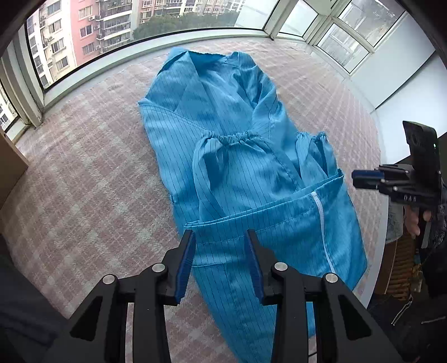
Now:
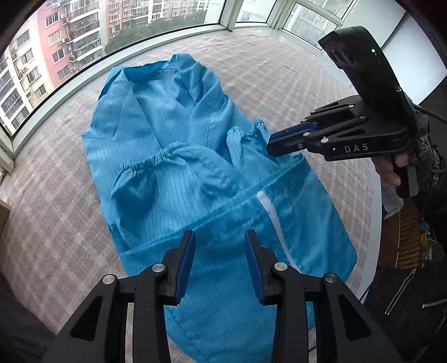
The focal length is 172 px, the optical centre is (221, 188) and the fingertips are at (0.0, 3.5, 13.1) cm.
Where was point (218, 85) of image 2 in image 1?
[275, 91]
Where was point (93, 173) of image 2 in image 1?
[154, 141]
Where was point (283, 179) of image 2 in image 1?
[327, 187]
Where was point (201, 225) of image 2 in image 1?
[277, 206]
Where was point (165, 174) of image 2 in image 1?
[238, 156]
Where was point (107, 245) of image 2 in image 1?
[156, 219]
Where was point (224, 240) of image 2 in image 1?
[292, 223]
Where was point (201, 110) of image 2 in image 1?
[262, 110]
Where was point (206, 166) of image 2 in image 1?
[277, 159]
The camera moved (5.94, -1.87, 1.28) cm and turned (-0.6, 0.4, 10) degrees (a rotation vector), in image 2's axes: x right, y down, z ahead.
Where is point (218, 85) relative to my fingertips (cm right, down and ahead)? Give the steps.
Match in image 1: (275, 91)
Lens distortion: too large to triangulate
Depth by eye ~ 22.5 cm
Right of the camera ~ -0.4 cm
Down from the camera ~ -15.5 cm
From the fingertips = (right, down, depth) - fingertips = (-0.4, -15.5, 22.5) - (0.0, 3.5, 13.1) = (-0.4, -19.0, 9.4) cm
Would the fingertips close on that exact spot? no
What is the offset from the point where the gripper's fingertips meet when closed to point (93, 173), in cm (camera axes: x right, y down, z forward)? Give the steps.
Match in image 1: (154, 141)
Lens distortion: too large to triangulate
Depth by eye ~ 14.9 cm
Right of the camera ~ -14.1 cm
Down from the camera ~ -1.7 cm
From the fingertips = (right, down, depth) - fingertips = (-14.1, -1.7, 14.9) - (0.0, 3.5, 13.1) = (-14.1, -5.2, 1.8) cm
Would the fingertips close on that exact spot? no
